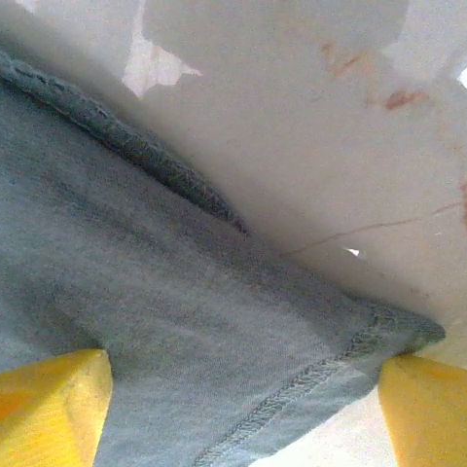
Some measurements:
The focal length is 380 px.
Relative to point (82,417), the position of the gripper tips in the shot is higher.
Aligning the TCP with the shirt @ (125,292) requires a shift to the left.
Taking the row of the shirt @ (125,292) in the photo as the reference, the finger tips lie below it.
